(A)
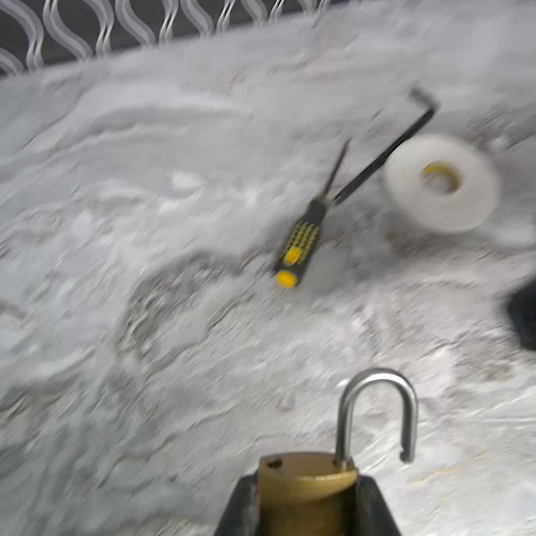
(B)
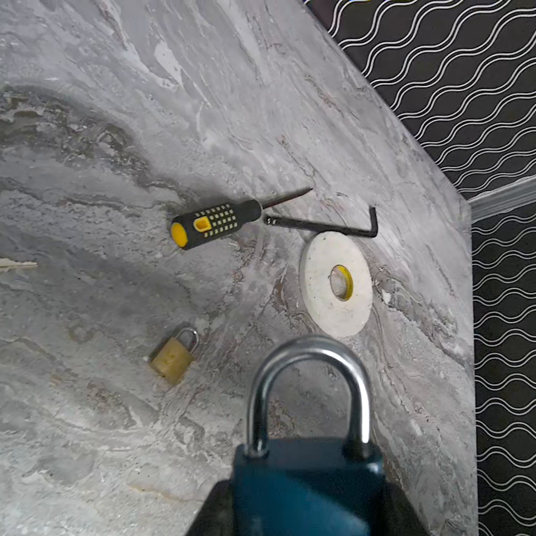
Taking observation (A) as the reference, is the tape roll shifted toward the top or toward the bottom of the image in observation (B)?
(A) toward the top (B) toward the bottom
(B)
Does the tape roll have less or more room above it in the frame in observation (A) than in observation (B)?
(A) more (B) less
(B)
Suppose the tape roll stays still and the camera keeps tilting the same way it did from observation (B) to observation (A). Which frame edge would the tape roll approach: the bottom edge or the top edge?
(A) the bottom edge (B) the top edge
(B)
